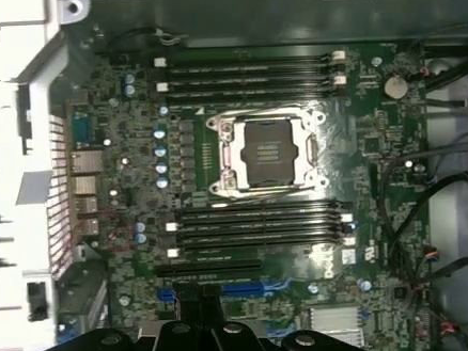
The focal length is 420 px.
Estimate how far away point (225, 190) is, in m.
0.363
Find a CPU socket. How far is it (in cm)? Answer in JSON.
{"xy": [267, 147], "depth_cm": 36.1}
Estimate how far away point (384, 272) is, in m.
0.371
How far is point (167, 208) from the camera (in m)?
0.363
